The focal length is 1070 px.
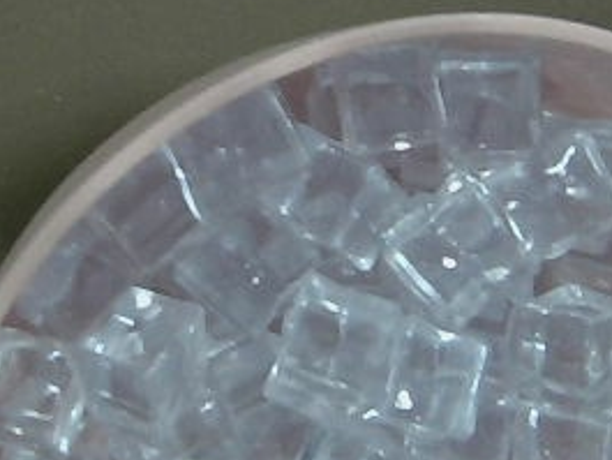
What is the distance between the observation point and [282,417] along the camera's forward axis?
0.819ft

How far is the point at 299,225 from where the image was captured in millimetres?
236

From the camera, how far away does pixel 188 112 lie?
7.79 inches

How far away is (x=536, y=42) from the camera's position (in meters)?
0.219

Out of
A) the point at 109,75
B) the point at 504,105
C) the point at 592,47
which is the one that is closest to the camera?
the point at 592,47

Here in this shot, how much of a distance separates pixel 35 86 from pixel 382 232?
96 mm

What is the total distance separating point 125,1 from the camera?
26.6 cm

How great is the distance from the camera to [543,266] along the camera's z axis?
258mm

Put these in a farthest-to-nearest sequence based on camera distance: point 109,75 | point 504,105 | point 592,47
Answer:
point 109,75
point 504,105
point 592,47

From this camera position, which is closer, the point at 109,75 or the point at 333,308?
the point at 333,308

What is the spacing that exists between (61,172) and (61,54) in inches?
1.23

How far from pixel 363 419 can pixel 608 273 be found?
0.220 ft

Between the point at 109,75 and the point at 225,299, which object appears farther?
the point at 109,75

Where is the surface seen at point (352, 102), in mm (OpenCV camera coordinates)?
(10, -27, 228)

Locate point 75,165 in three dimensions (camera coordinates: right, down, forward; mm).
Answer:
(-60, -17, 275)

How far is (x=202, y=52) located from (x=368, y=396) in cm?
9.7

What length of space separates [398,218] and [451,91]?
3.0 cm

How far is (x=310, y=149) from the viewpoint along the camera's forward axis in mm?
229

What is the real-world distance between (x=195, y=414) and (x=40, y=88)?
0.091 metres

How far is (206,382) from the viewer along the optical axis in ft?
0.799

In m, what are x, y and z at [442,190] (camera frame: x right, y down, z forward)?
(0.029, -0.009, 0.239)

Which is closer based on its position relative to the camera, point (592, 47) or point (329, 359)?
point (592, 47)

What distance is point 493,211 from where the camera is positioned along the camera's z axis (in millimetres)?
244
